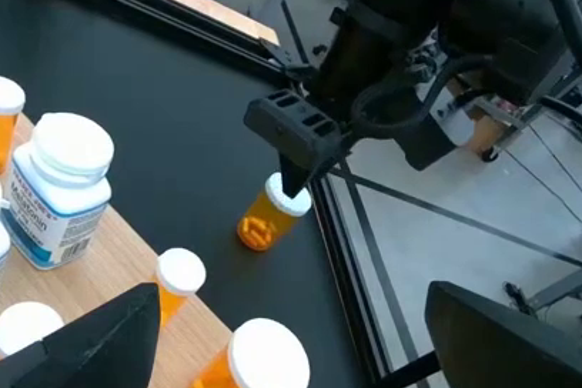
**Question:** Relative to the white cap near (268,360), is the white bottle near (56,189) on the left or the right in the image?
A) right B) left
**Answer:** B) left

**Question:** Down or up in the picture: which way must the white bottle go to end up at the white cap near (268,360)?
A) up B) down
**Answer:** B) down

